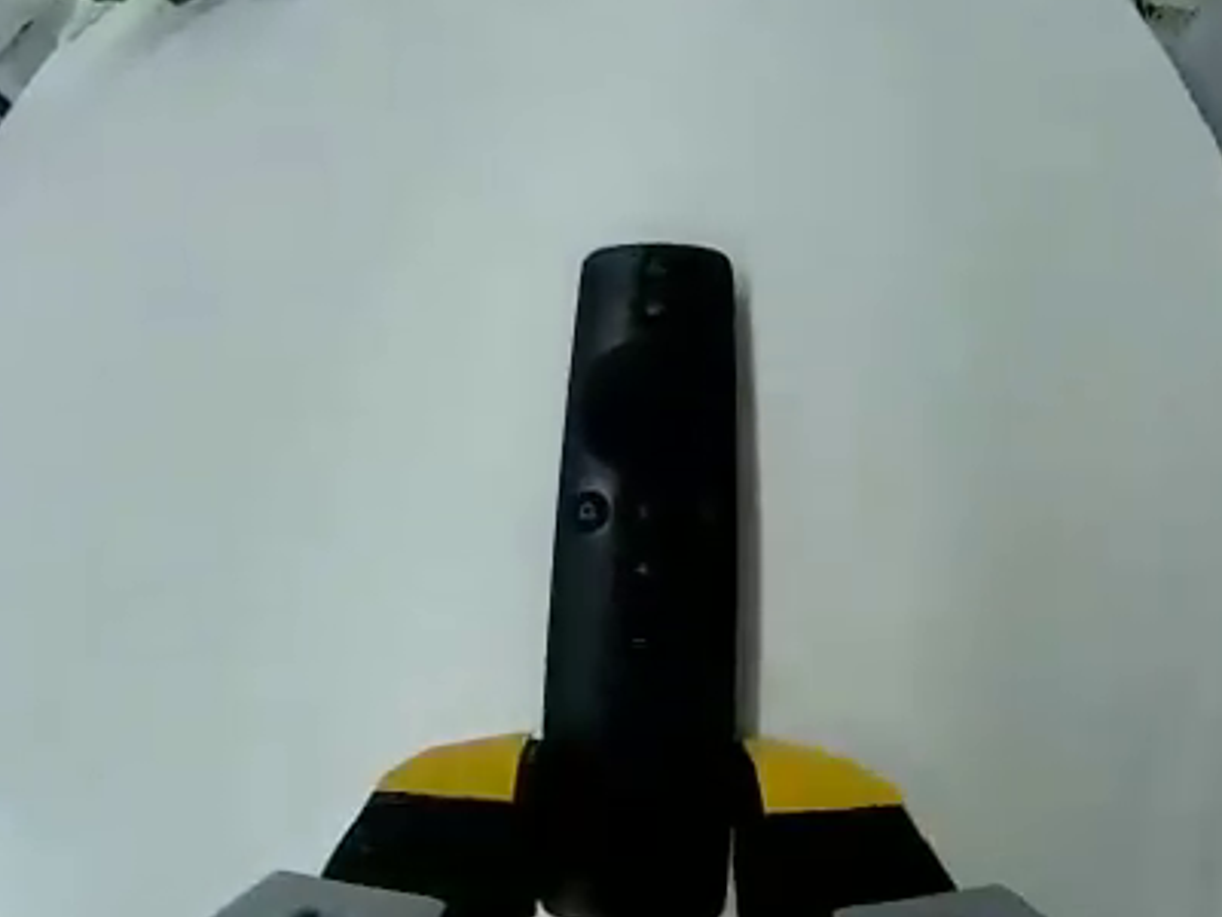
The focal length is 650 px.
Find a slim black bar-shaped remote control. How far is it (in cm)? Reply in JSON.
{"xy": [630, 771], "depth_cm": 10.3}
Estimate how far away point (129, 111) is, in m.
0.295
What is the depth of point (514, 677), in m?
0.141
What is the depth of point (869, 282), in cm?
16.0
